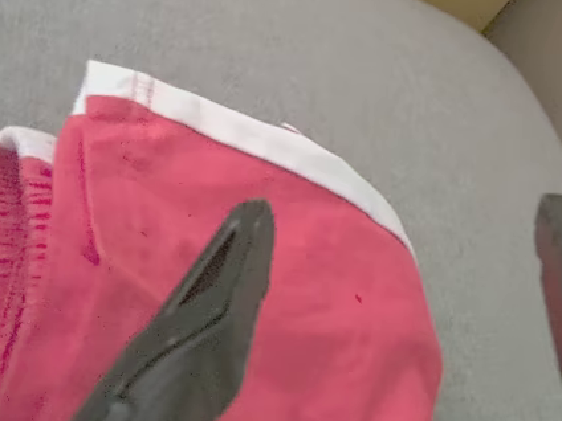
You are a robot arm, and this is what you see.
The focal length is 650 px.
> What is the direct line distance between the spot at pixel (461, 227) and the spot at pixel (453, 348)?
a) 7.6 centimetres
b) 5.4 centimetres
a)
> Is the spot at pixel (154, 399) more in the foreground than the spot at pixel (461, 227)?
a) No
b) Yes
b)
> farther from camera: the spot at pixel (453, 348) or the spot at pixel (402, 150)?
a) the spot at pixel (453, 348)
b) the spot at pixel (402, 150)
b)
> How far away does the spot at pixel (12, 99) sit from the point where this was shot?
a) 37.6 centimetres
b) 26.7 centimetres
b)
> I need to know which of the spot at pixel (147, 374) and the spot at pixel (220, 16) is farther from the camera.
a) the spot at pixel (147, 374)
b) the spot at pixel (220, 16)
b)
